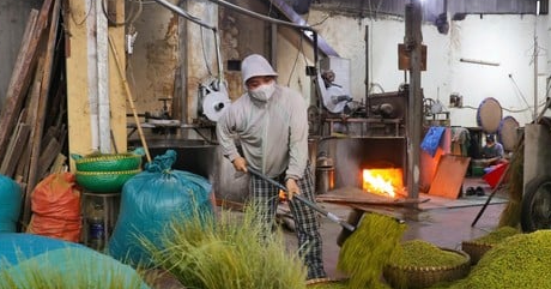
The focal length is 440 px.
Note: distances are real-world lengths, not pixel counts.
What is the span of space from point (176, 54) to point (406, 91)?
428 cm

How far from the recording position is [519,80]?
461 inches

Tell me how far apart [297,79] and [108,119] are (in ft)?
20.6

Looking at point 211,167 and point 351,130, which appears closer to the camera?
point 211,167

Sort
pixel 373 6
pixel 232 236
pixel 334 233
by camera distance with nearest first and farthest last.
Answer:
1. pixel 232 236
2. pixel 334 233
3. pixel 373 6

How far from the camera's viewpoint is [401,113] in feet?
23.1

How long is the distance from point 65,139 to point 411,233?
3376 mm

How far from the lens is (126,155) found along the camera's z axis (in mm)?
3264

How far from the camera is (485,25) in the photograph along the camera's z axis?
11.4 meters

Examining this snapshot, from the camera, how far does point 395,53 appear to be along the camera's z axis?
10527mm

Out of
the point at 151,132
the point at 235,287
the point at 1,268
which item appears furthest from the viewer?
the point at 151,132

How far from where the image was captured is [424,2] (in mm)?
10887

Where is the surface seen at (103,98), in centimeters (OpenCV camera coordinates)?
(-141, -38, 360)

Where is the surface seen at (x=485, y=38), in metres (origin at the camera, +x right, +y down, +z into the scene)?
(5.59, -2.80, 11.41)

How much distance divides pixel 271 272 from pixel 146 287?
0.58 meters

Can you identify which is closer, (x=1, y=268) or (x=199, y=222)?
(x=1, y=268)

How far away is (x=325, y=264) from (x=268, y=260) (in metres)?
2.23

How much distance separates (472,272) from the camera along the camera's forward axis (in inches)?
63.7

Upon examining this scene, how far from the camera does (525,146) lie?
381 cm

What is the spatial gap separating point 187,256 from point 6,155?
9.56 feet

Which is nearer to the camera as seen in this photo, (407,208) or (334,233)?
(334,233)

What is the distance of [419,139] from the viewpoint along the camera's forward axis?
535cm

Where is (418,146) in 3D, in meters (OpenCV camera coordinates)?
(1.76, 0.03, 5.31)
